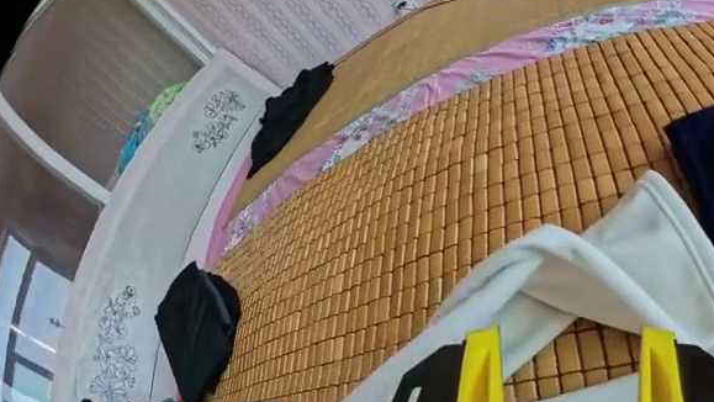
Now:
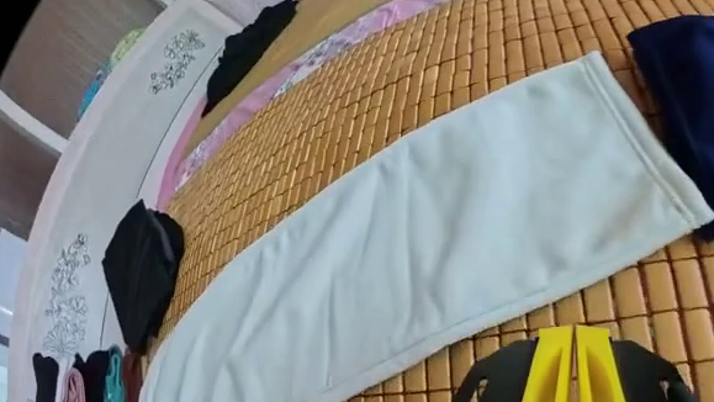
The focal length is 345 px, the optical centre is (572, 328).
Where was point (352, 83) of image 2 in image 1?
[402, 165]
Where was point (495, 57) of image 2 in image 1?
[540, 146]
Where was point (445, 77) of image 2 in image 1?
[495, 166]
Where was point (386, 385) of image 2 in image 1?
out of view
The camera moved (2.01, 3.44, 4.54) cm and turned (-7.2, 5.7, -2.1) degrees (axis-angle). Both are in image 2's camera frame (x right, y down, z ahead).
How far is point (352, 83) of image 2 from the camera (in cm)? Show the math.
Match in image 1: (402, 165)
Lens distortion: too large to triangulate
Depth by eye ≈ 39.5 cm
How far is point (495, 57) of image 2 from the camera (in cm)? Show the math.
Match in image 1: (540, 146)
Lens distortion: too large to triangulate
Depth by eye ≈ 33.9 cm
